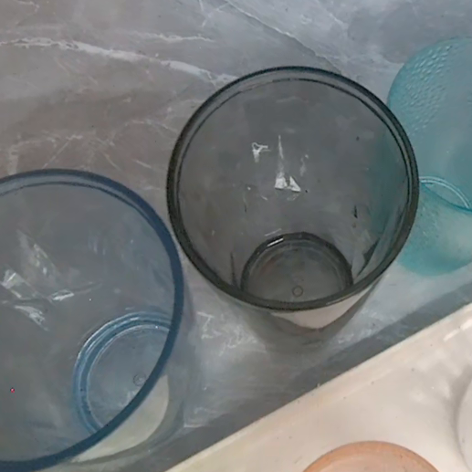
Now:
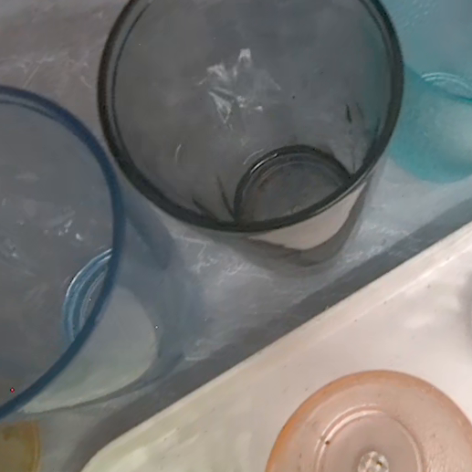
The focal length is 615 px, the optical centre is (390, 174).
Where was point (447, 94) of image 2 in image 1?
[445, 202]
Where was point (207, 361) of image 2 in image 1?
[204, 428]
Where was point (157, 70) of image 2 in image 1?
[209, 166]
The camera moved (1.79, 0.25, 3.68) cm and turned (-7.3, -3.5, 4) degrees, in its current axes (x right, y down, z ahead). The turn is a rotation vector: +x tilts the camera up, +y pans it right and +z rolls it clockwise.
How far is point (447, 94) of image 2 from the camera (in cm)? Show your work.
In image 1: (445, 202)
Lens distortion: small, but non-square pixels can throw off triangulation
Depth by eye ~ 19.9 cm
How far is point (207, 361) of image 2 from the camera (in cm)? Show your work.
In image 1: (204, 428)
Lens distortion: small, but non-square pixels can throw off triangulation
Depth by eye ~ 28.0 cm
